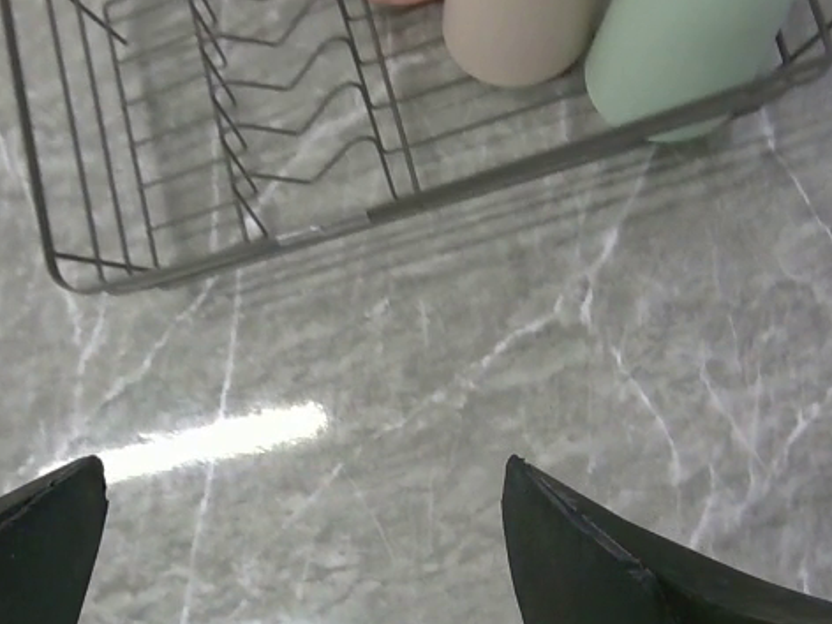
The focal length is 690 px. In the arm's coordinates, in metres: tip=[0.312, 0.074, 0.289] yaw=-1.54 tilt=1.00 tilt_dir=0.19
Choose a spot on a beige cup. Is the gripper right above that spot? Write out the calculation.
Beige cup: pixel (515, 25)
Going straight down, the gripper lands at: (430, 467)
Error right in the picture: about 0.055 m
Error up in the picture: about 0.225 m
Picture right, in the arm's axes = (cos(yaw), sin(yaw)) = (cos(-1.54), sin(-1.54)) = (0.031, -1.000)
Picture up, in the arm's axes = (-sin(yaw), cos(yaw)) = (1.000, 0.031)
Move = error right * picture right + error up * picture up = 0.055 * (0.031, -1.000) + 0.225 * (1.000, 0.031) = (0.227, -0.048) m
New position = tip + move = (0.312, 0.074) + (0.227, -0.048) = (0.539, 0.026) m
Distance to move = sqrt(0.227^2 + (-0.048)^2) = 0.232 m
Lined up (within 0.02 m)? 0.232 >= 0.02, so no
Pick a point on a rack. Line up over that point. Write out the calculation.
Rack: pixel (222, 120)
Going straight down, the gripper lands at: (430, 467)
Error right in the picture: about -0.135 m
Error up in the picture: about 0.232 m
Picture right, in the arm's axes = (cos(yaw), sin(yaw)) = (cos(-1.54), sin(-1.54)) = (0.031, -1.000)
Picture up, in the arm's axes = (-sin(yaw), cos(yaw)) = (1.000, 0.031)
Move = error right * picture right + error up * picture up = -0.135 * (0.031, -1.000) + 0.232 * (1.000, 0.031) = (0.228, 0.142) m
New position = tip + move = (0.312, 0.074) + (0.228, 0.142) = (0.540, 0.216) m
Distance to move = sqrt(0.228^2 + 0.142^2) = 0.269 m
Lined up already (within 0.02 m)? 0.269 >= 0.02, so no
